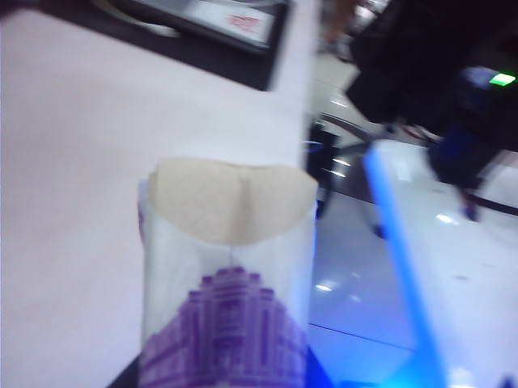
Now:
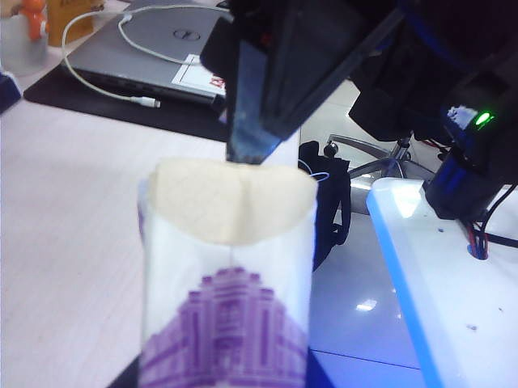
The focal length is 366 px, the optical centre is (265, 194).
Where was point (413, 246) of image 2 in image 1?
[413, 203]
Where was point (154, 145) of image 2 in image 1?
[169, 73]
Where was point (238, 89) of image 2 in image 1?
moved
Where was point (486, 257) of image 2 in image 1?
[475, 219]
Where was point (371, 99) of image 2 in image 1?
[370, 80]
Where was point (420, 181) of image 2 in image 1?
[421, 147]
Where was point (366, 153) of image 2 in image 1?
[351, 134]
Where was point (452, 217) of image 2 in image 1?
[450, 181]
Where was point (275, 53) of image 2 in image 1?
moved
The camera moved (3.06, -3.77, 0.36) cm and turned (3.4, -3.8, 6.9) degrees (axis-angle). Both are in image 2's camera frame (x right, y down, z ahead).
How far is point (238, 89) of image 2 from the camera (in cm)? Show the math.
Match in image 1: it moved, so can't triangulate
Depth ≈ 13.8 cm
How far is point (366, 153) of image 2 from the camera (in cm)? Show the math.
Match in image 1: (351, 134)
Lens distortion: small
Without the rotation = (351, 134) rotated by (-3.4, 3.8, -6.9) degrees = (369, 144)
Parallax in y = 144 - 153 = -9 px, too small to triangulate
Depth ≈ 163.2 cm
